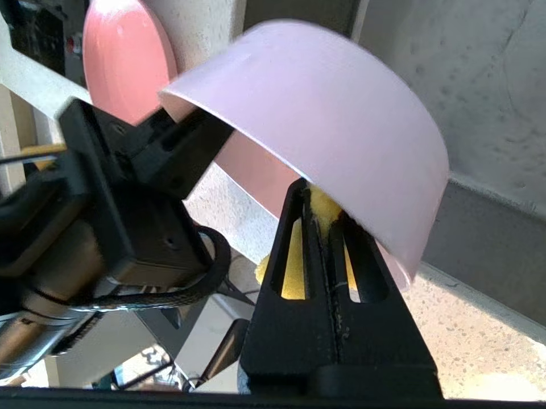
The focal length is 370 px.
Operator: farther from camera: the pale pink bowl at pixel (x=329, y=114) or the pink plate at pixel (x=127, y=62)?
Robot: The pink plate.
